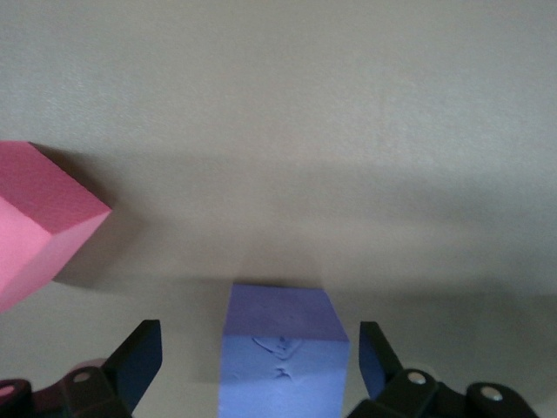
If you stretched a string from the purple block located at column 280, row 348 straight to the surface at column 114, row 379, how long would it be? Round it.
around 7 centimeters
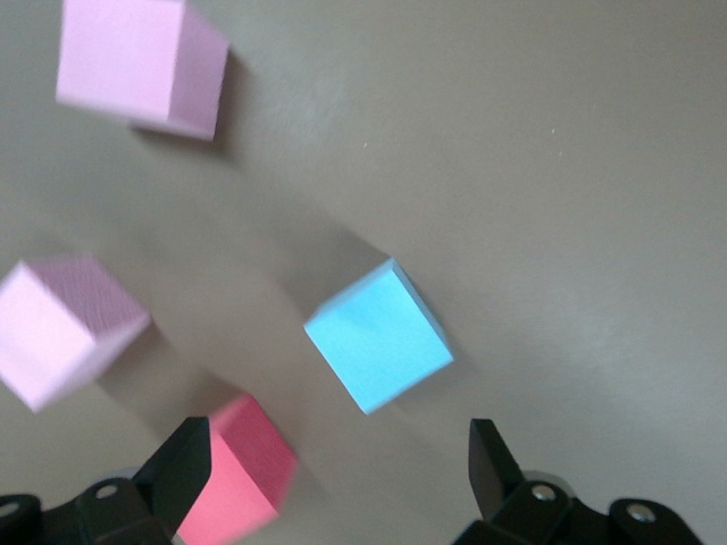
If you stretched a string from the red cube located at column 234, row 472 straight to the surface at column 422, row 212, how long would it be? Round it.
around 20 centimeters
